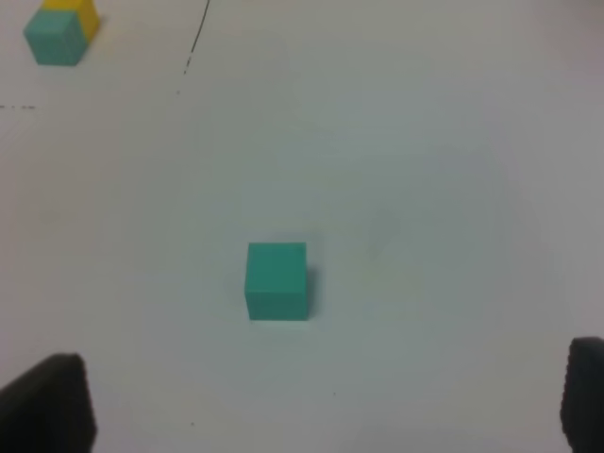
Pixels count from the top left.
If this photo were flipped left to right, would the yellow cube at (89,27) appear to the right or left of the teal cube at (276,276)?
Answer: Right
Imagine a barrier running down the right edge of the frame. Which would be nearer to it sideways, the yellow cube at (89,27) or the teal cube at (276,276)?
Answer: The teal cube
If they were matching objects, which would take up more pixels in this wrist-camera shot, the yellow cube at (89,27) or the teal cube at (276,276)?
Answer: The teal cube
